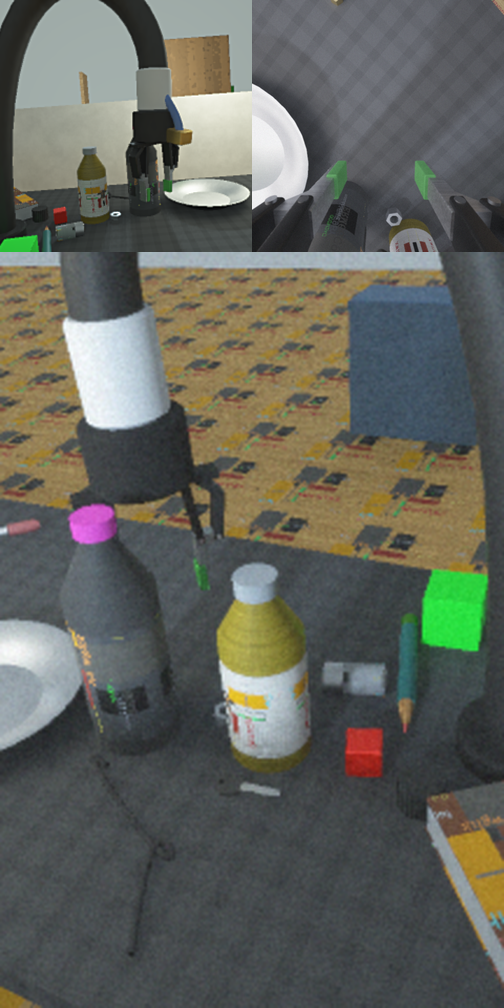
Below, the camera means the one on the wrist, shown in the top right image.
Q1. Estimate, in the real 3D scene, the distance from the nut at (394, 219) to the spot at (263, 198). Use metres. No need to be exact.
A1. Around 0.18 m, point to point.

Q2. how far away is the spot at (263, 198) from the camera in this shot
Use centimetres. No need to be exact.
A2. About 17 cm from the camera.

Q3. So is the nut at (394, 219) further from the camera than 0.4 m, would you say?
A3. no

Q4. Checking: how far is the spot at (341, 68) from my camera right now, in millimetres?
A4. Roughly 156 mm.

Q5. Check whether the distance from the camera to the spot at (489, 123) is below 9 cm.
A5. no

